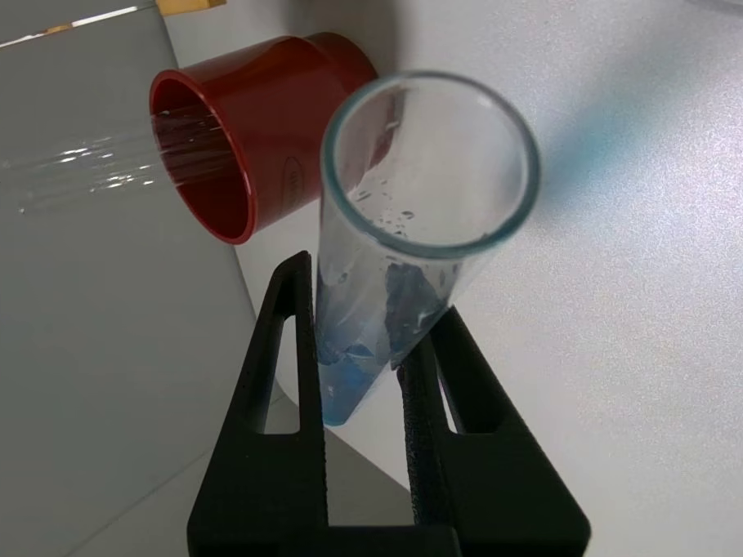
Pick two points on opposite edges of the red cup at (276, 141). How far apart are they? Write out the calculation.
True size ≈ 7.4 cm
Opposite edges: (249, 47), (296, 209)
Size in the image = √((296 - 249)² + (209 - 47)²) = 169 px
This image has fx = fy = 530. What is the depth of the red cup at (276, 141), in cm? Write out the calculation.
Distance from the camera = focal length × true size / size in the image = 530 × 7.4 / 169 = 23.2 cm
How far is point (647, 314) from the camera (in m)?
0.206
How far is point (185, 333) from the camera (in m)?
0.496
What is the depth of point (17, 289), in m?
0.387
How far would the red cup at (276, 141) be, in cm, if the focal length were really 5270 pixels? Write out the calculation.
Distance from the camera = focal length × true size / size in the image = 5270 × 7.4 / 169 = 230.8 cm
